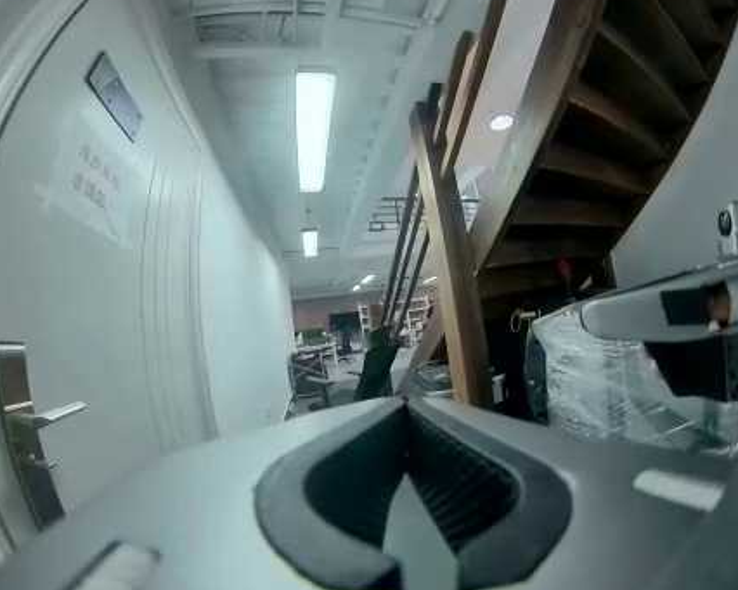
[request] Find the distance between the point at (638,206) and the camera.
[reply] 105.8 centimeters
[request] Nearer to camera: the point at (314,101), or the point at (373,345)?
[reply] the point at (314,101)
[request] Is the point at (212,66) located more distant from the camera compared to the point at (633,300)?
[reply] yes
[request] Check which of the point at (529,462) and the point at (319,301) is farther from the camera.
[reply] the point at (319,301)
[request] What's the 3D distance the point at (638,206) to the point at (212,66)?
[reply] 263.3 centimeters
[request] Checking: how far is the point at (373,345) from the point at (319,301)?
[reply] 260.8 centimeters
